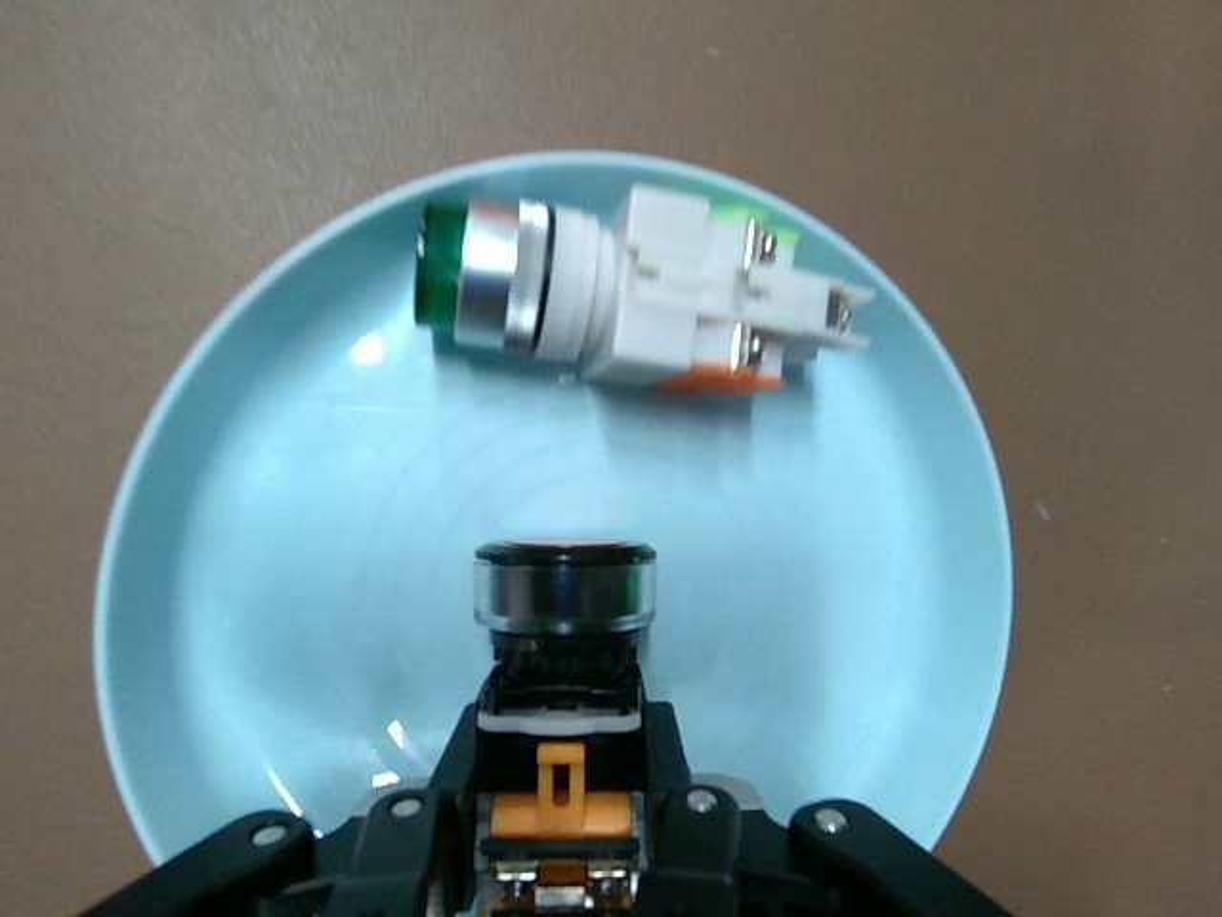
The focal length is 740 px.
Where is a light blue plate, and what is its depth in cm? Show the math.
Location: (294, 654)
Edge pixels: (114, 511), (1001, 494)
Size in the image = sqrt((1001 - 114)**2 + (511 - 494)**2) = 887 px
Actual size ~ 17.9 cm
Distance = focal length * actual size / size in the image = 740 * 17.9 / 887 = 14.9 cm
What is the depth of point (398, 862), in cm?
9.8
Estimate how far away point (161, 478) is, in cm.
13.3
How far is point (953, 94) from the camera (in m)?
0.180
